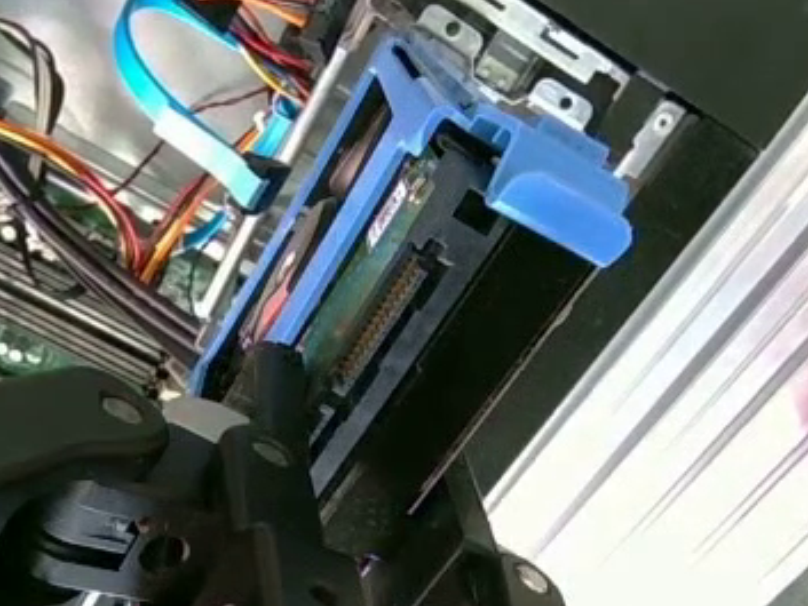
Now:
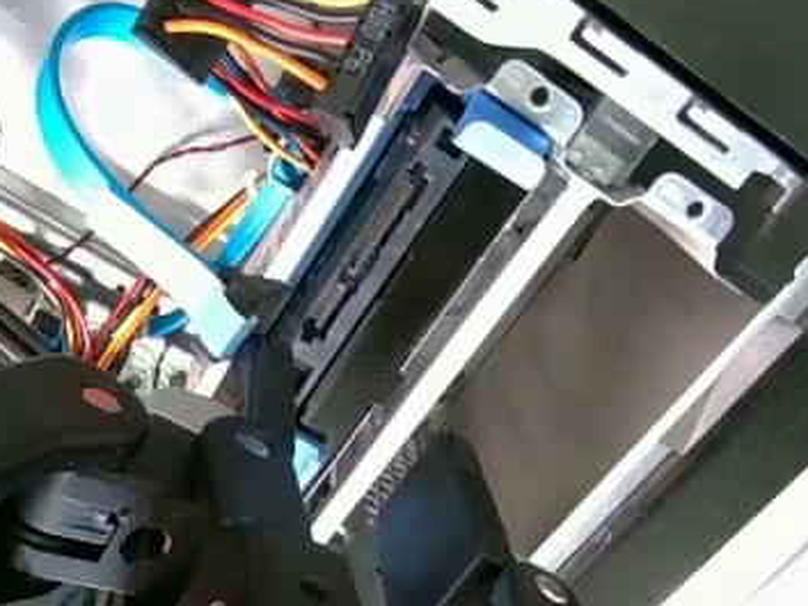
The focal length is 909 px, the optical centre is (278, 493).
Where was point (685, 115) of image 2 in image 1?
[546, 35]
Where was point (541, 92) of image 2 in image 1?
[452, 26]
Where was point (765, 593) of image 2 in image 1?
[707, 471]
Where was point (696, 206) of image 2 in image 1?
[566, 101]
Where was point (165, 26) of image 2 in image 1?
out of view
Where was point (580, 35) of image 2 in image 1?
out of view
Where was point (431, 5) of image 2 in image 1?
out of view
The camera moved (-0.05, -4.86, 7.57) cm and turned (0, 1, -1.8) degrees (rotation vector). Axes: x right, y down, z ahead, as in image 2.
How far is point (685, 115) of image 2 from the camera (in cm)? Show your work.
Same point in image 1: (546, 35)
Lens distortion: small
Without the rotation = (546, 35) rotated by (0, -1, 1.8) degrees = (543, 46)
Shift in x = 543 - 685 = -142 px
Pixels from centre = 543 - 278 = 265 px
Depth = (focal length * move right - pixels from centre * move ahead) / shift = (909 * (-0.05) - 265 * 7.57) / (-142) = (-45.45 - 2006.05) / (-142) = -2051.5 / (-142) = 14.4 cm
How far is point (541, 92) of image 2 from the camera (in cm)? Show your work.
Same point in image 1: (452, 26)
Lens distortion: small
Without the rotation = (452, 26) rotated by (0, -1, 1.8) degrees = (450, 33)
Shift in x = 450 - 541 = -91 px
Pixels from centre = 450 - 278 = 172 px
Depth = (focal length * move right - pixels from centre * move ahead) / shift = (909 * (-0.05) - 172 * 7.57) / (-91) = (-45.45 - 1302.04) / (-91) = -1347.49 / (-91) = 14.8 cm
